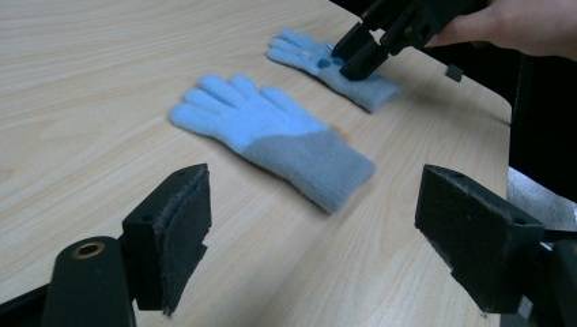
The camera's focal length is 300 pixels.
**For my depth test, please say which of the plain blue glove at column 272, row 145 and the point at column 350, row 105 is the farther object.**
the point at column 350, row 105

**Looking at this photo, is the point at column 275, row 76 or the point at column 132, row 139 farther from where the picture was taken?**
the point at column 275, row 76

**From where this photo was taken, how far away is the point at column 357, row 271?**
~15.5cm

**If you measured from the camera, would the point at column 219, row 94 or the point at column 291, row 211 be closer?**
the point at column 291, row 211

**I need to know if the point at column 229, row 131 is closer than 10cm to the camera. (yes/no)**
no

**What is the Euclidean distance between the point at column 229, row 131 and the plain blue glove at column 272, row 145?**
~2.9cm

